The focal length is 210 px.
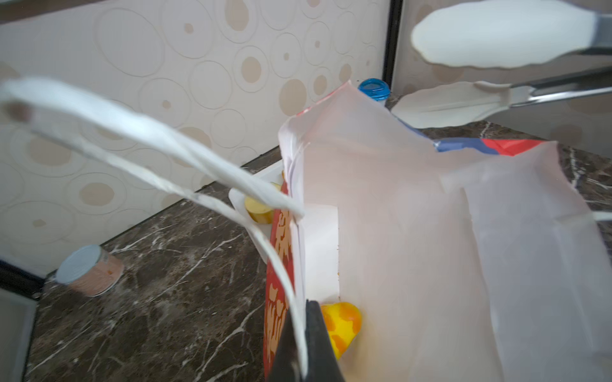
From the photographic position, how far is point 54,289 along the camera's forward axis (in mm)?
451

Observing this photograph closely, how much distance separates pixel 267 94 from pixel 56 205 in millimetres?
542

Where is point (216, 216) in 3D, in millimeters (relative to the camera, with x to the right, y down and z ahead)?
(-210, 57, 519)

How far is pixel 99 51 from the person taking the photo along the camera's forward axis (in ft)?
1.280

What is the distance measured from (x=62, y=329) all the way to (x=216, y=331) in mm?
302

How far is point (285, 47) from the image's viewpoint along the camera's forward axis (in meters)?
0.589

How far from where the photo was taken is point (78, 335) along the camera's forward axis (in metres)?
0.381

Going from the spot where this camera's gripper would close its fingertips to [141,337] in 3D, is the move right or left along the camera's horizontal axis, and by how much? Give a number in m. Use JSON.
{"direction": "left", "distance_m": 0.274}

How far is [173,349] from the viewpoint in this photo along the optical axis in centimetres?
34.3

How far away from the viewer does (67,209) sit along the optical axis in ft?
1.549

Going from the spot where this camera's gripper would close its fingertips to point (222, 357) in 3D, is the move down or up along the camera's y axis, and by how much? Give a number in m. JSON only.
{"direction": "down", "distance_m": 0.188}

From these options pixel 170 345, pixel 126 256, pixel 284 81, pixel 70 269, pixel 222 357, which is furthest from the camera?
pixel 284 81

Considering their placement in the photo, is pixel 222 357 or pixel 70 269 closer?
pixel 222 357

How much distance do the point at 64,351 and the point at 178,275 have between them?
0.198 m

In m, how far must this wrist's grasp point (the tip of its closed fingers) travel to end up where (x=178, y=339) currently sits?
0.375

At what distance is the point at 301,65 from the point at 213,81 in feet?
0.862

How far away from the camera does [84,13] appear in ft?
1.181

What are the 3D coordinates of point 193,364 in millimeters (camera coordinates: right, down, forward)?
(-169, 247, 326)

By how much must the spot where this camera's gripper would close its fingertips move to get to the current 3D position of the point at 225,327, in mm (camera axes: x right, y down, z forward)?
(-127, 160, 259)

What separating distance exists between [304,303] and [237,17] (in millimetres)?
601

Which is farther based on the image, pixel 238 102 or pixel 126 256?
pixel 238 102

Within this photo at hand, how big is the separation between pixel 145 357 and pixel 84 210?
358 millimetres

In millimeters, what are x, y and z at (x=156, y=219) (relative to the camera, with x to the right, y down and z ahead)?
(-375, 68, 544)

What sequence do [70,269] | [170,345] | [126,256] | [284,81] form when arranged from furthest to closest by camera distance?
[284,81] → [126,256] → [70,269] → [170,345]

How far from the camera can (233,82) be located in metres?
0.554

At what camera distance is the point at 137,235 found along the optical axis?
20.31 inches

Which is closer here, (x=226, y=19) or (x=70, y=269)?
(x=70, y=269)
